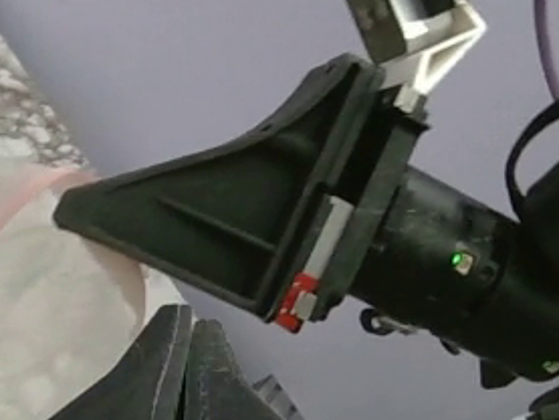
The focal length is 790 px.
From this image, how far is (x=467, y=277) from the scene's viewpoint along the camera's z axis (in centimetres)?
29.6

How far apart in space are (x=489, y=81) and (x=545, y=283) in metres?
0.47

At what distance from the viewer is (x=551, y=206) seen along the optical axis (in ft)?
0.94

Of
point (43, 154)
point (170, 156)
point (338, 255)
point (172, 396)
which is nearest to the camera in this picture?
point (172, 396)

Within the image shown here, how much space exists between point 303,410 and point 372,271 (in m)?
0.64

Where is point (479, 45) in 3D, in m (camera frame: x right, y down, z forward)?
(0.180, -0.149, 0.737)

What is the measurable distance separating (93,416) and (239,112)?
0.76 m

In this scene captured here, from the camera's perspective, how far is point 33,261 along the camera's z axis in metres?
0.30

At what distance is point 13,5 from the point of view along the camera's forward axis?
2.943 ft

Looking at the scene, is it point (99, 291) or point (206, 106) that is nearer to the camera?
point (99, 291)

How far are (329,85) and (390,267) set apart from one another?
2.72 inches

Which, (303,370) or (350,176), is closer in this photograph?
(350,176)

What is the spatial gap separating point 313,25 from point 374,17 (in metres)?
0.48

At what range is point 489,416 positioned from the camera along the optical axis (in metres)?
0.83

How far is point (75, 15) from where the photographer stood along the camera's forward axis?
2.865 ft

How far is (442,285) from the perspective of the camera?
0.30 m

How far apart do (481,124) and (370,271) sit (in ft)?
1.62

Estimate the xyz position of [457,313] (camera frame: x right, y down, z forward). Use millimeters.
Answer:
(67, 39, 303)

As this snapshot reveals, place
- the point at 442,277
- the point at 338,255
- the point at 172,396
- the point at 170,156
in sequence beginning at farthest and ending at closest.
the point at 170,156 > the point at 442,277 > the point at 338,255 > the point at 172,396

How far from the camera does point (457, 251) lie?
0.967 feet

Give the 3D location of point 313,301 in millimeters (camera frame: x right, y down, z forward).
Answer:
(11, 32, 273)

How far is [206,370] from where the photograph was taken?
0.11 metres
